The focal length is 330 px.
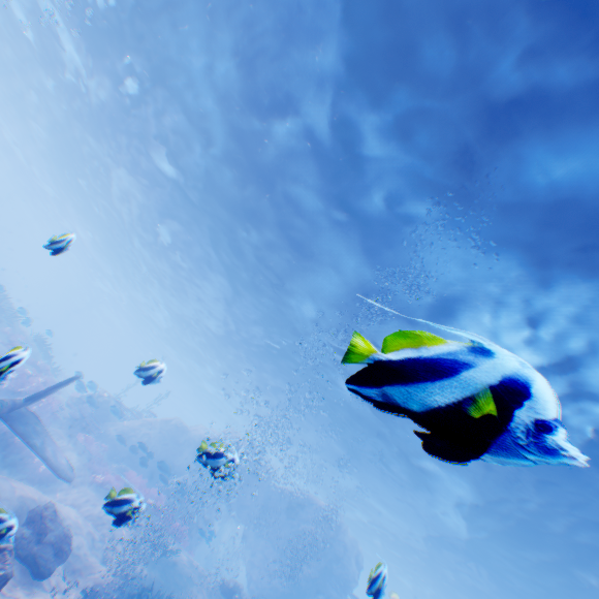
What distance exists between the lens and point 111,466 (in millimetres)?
18040

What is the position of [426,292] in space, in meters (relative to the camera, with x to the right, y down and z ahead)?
(4.28, -0.22, 11.11)

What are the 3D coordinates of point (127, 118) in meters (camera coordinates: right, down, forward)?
(-9.23, -9.72, 18.21)

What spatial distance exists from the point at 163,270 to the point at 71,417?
1323cm

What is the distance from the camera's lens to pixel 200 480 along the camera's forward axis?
73.3ft

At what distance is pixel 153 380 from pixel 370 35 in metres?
9.42

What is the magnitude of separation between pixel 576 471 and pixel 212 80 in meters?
18.8

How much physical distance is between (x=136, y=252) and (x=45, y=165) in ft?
50.7

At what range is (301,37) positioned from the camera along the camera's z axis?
9315mm

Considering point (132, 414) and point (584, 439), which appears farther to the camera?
point (132, 414)

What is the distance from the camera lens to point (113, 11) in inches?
557

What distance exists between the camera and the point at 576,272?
7809mm

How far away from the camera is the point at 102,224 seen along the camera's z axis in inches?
1305

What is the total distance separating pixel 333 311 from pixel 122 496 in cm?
1167

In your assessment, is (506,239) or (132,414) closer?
(506,239)

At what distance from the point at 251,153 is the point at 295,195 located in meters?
2.50

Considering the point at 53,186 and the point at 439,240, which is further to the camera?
the point at 53,186

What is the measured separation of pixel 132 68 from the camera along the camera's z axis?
1542 centimetres

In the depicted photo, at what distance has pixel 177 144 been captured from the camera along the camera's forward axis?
16347mm

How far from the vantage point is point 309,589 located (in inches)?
793

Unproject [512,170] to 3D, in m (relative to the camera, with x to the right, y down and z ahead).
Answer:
(4.90, -2.94, 7.61)

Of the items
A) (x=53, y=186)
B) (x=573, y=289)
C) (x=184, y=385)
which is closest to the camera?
(x=573, y=289)

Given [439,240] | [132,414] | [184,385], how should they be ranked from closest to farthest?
[439,240] < [132,414] < [184,385]
